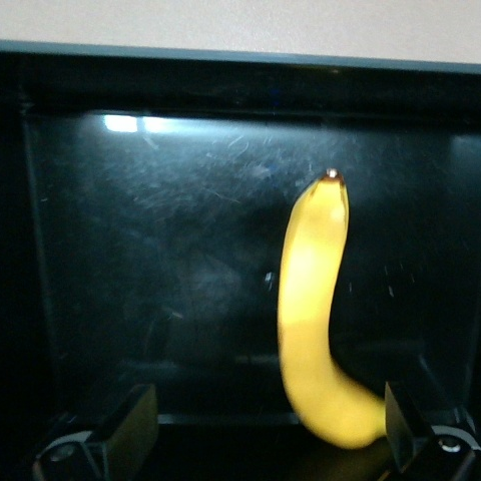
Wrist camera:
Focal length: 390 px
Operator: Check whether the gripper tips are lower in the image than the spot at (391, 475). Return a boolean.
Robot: False
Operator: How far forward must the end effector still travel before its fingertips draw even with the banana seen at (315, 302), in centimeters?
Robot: Approximately 6.7 centimeters
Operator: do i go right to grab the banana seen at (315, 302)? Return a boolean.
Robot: True
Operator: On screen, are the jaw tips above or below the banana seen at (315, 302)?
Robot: Below
